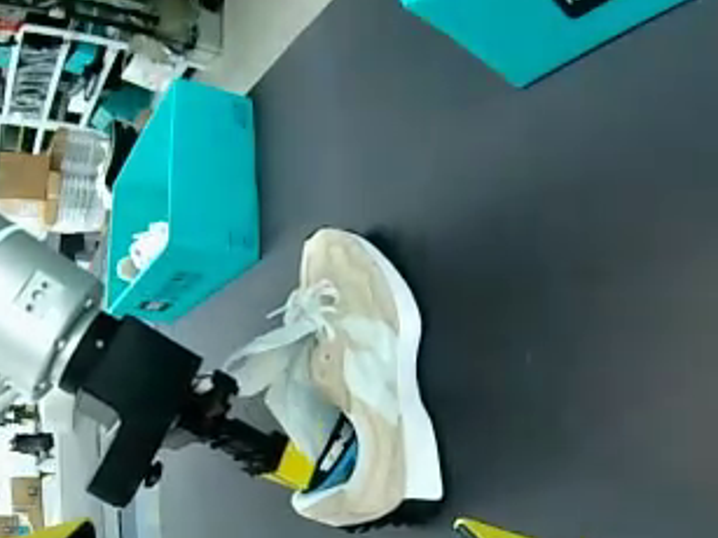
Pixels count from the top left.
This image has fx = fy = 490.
Of pixel (17,443) and pixel (115,157), the one in front from the camera's view is pixel (115,157).
The picture puts pixel (249,71) at a depth of 271.0 centimeters.
Pixel (485,483) appears at a camera distance of 35.9 centimeters.
A straight line from pixel (17,443) to pixel (249,71) would be 337.6 centimeters long.
Pixel (213,295) appears at a camera distance of 78.6 centimeters.
In this image, the depth of pixel (380,24) is roughly 55.2 centimeters.
The segment joining pixel (213,295) and pixel (485,483) has a length of 56.3 centimeters.
The actual distance between pixel (115,157) and pixel (157,204) is close to 82.7 centimeters.
